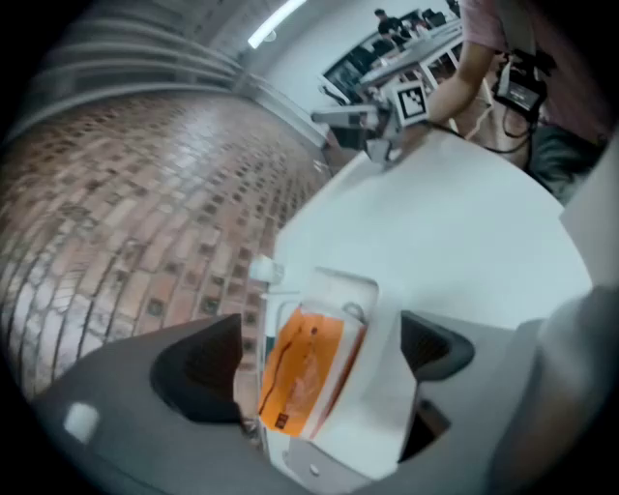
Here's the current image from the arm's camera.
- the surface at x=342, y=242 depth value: 27 cm
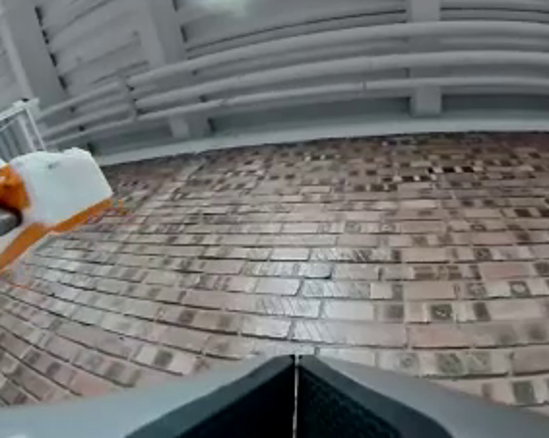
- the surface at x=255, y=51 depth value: 159 cm
